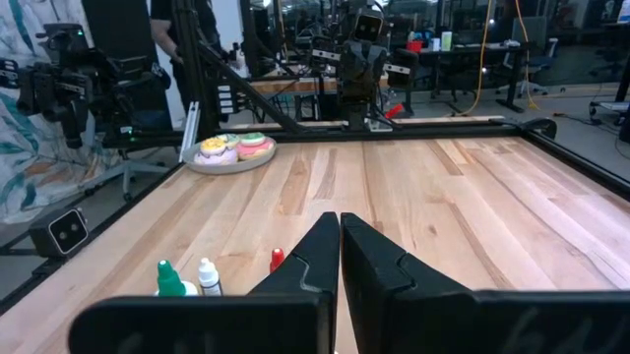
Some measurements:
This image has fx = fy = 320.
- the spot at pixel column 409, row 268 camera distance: 0.069 m
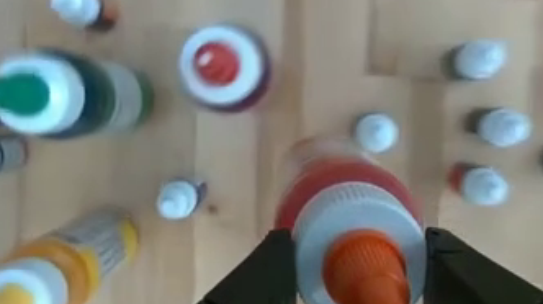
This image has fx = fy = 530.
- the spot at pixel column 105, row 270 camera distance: 0.240 m
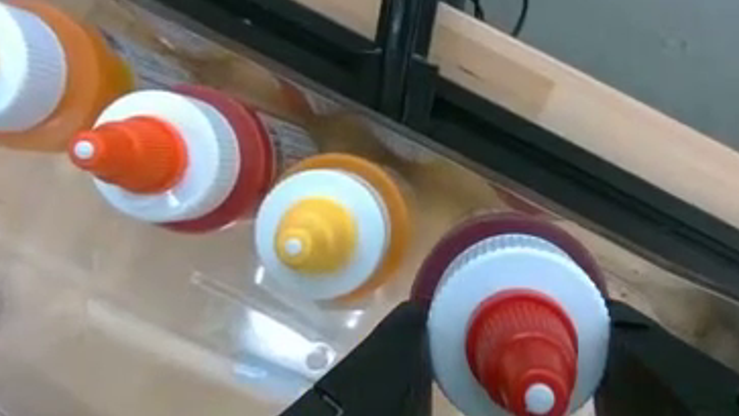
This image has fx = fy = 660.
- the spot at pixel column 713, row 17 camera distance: 1.017 m
